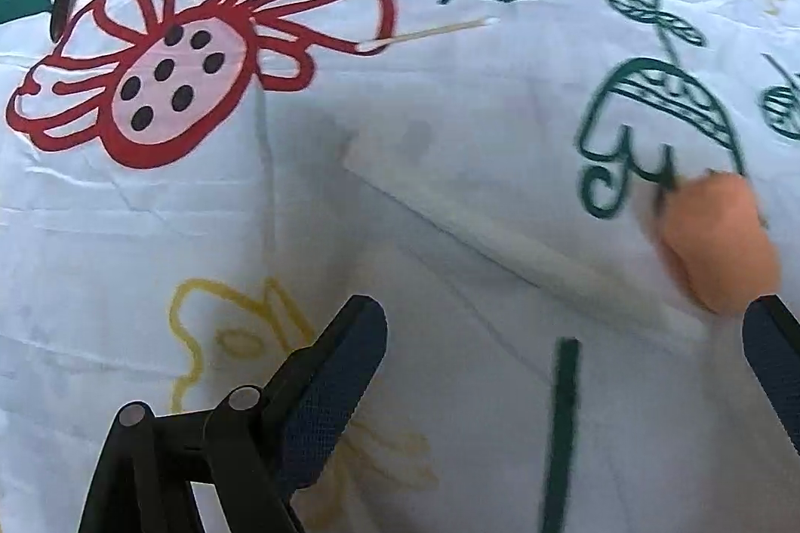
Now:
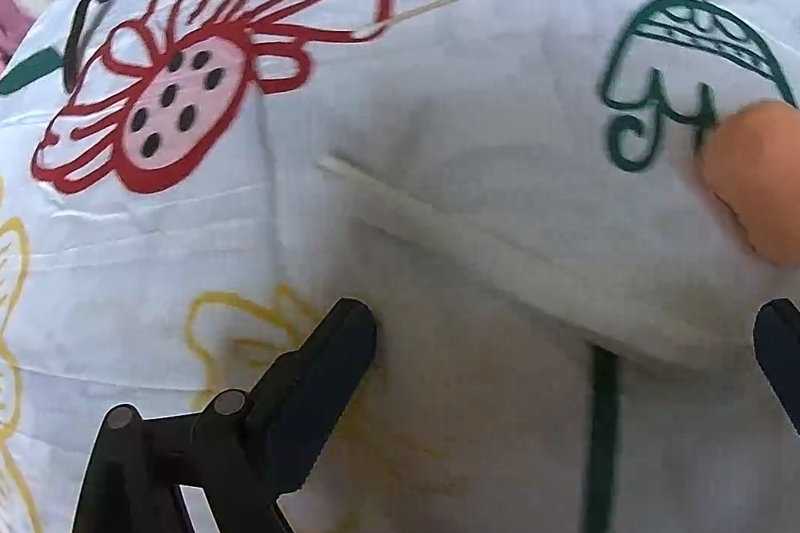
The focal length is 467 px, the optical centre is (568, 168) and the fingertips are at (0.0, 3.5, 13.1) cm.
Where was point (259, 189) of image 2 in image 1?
[254, 185]
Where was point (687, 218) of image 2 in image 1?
[643, 264]
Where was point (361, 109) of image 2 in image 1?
[357, 121]
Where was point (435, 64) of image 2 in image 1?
[430, 90]
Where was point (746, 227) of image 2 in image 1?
[692, 278]
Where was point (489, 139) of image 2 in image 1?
[474, 169]
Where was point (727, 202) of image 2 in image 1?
[678, 254]
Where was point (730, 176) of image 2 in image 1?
[683, 231]
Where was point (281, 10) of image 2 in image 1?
[285, 6]
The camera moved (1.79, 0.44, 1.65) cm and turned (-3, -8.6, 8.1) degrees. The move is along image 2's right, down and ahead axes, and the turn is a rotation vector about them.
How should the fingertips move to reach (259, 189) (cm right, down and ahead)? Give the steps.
Match in image 1: (254, 185)
Lens distortion: noticeable, but triangulation still works here
Without the rotation = (254, 185) rotated by (3, 8.6, -8.1) degrees = (351, 196)
Parallax in x = 351 - 259 = 92 px
Pixels from centre = 351 - 568 = -217 px
Depth = (focal length × move right - pixels from centre × move ahead) / parallax = (467 × 1.79 - (-217) × 1.65) / 92 = (835.93 - (-358.05)) / 92 = 1193.98 / 92 = 13.0 cm
Right of the camera ≈ -10.3 cm
Down from the camera ≈ 0.7 cm
Offset = (right, down, depth) - fingertips = (-10.3, 0.7, 13.0) - (0.0, 3.5, 13.1) = (-10.3, -2.8, -0.1) cm
Is that point where the fingertips would close? no
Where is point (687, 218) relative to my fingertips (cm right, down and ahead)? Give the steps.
Match in image 1: (643, 264)
Lens distortion: small
Without the rotation = (643, 264) rotated by (3, 8.6, -8.1) degrees = (728, 225)
Parallax in x = 728 - 687 = 41 px
Pixels from centre = 728 - 568 = 160 px
Depth = (focal length × move right - pixels from centre × move ahead) / parallax = (467 × 1.79 - 160 × 1.65) / 41 = (835.93 - 264) / 41 = 571.93 / 41 = 13.9 cm
Right of the camera = (x - centre x) × depth / focal length = (687 - 568) × 13.9 / 467 = 3.5 cm
Down from the camera = (y - centre y) × depth / focal length = (218 - 168) × 13.9 / 467 = 1.5 cm
Offset = (right, down, depth) - fingertips = (3.5, 1.5, 13.9) - (0.0, 3.5, 13.1) = (3.5, -2.0, 0.8) cm
Is that point where the fingertips would close? maybe
